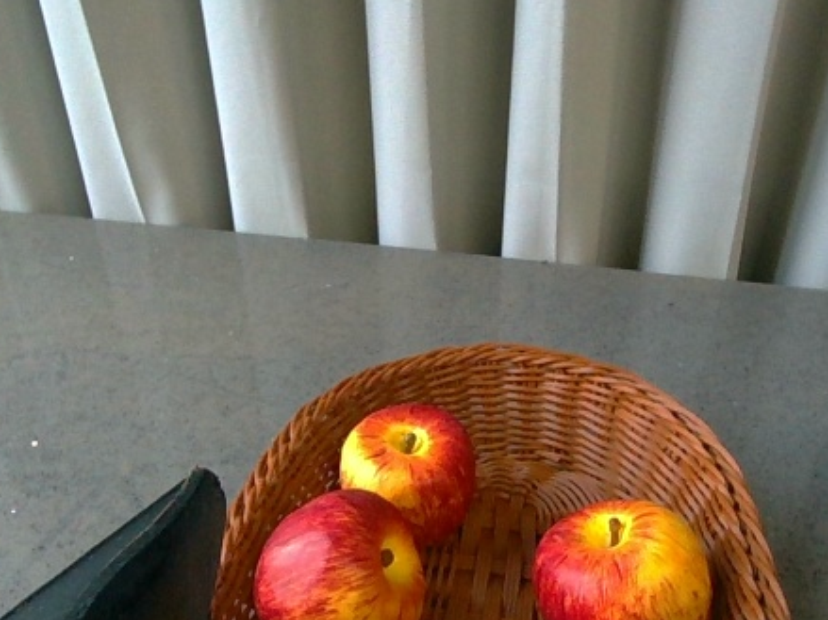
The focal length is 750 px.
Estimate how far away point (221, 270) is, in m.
0.70
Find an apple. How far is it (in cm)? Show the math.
Position in the image: (338, 581)
Opposite edges: (255, 607), (418, 556)
Apparent span = √((418 − 255)² + (607 − 556)²) = 171 px
Real span ≈ 7.1 cm
Depth = focal length × real span / apparent span = 750 × 7.1 / 171 = 31.1 cm
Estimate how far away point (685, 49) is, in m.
0.59
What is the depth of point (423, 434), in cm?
37.4
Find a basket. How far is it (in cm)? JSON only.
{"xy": [570, 432], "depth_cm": 44.4}
